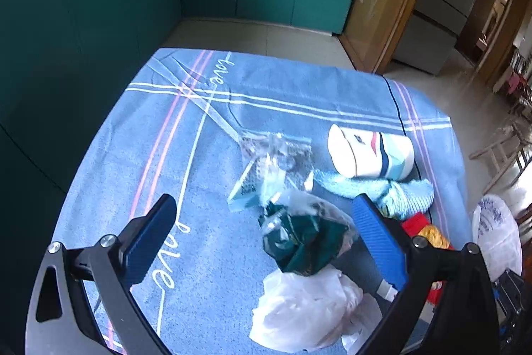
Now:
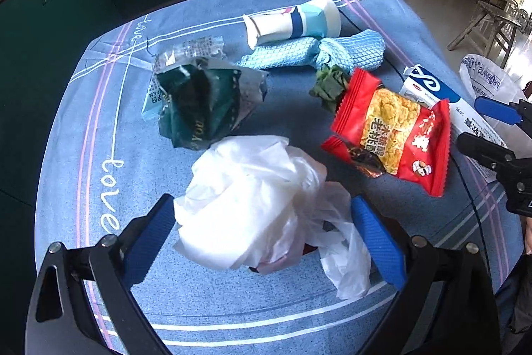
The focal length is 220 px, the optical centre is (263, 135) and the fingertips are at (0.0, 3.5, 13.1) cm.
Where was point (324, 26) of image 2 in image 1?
[400, 173]
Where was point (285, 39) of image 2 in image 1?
[369, 178]
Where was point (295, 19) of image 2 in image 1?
[384, 163]
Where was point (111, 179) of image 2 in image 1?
[172, 240]
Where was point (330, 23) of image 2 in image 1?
[404, 171]
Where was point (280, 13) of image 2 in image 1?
[371, 145]
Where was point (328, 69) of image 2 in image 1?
[388, 213]
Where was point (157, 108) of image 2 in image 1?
[244, 201]
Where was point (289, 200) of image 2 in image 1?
[340, 319]
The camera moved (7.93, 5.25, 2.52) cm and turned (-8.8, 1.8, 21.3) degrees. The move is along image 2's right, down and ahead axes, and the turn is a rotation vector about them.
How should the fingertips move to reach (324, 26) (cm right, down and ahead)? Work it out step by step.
Same point in image 1: (400, 173)
Lens distortion: too large to triangulate
Estimated depth ≈ 16.9 cm
Right of the camera ≈ 5.3 cm
Down from the camera ≈ -9.4 cm
From the fingertips = (right, down, depth) - fingertips = (5.3, -9.4, 16.9) - (0.0, 3.5, 13.1) = (5.3, -12.9, 3.8) cm
Would the fingertips close on that exact spot? no
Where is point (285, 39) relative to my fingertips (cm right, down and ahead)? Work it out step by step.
Same point in image 1: (369, 178)
Lens distortion: too large to triangulate
Estimated depth ≈ 17.1 cm
Right of the camera ≈ 1.8 cm
Down from the camera ≈ -8.0 cm
From the fingertips = (right, down, depth) - fingertips = (1.8, -8.0, 17.1) - (0.0, 3.5, 13.1) = (1.8, -11.5, 4.0) cm
Would the fingertips close on that exact spot? no
